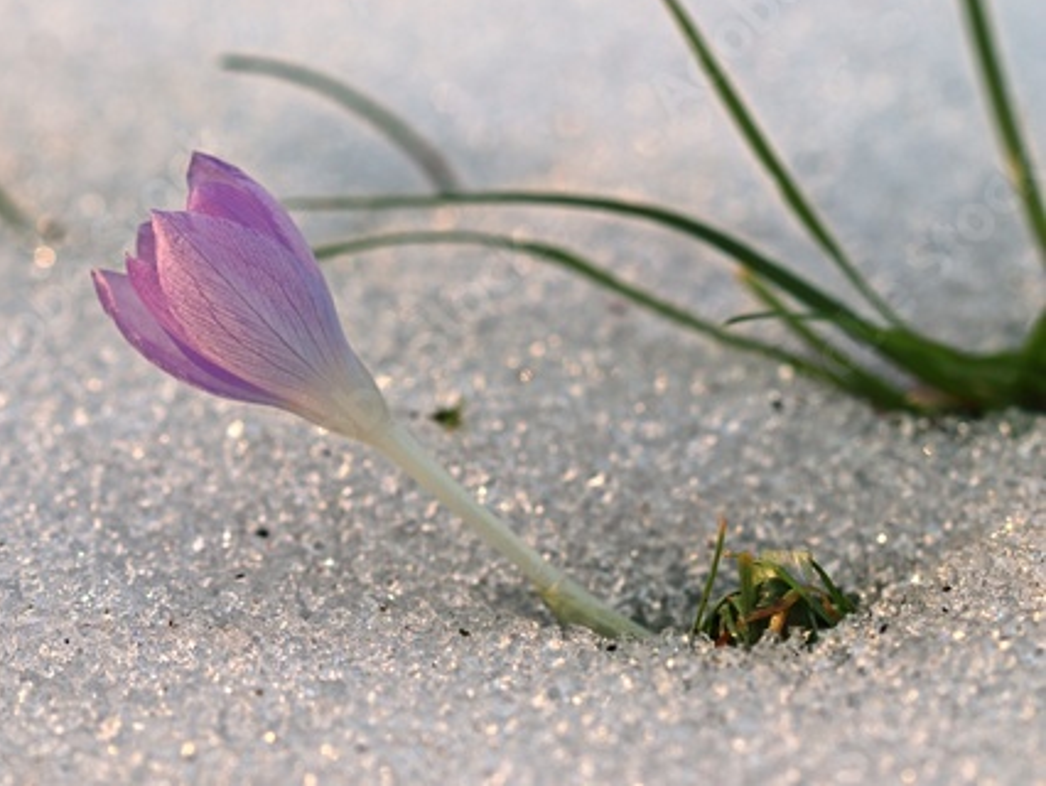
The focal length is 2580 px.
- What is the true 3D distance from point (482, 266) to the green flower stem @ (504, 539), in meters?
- approx. 0.113 m
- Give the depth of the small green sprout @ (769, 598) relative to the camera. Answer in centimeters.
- approx. 30.0 cm
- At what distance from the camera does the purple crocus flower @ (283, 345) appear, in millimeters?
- approx. 293 mm
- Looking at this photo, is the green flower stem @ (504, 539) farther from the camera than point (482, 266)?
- no
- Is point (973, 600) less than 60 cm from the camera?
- yes
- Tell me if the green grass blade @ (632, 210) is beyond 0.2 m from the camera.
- yes
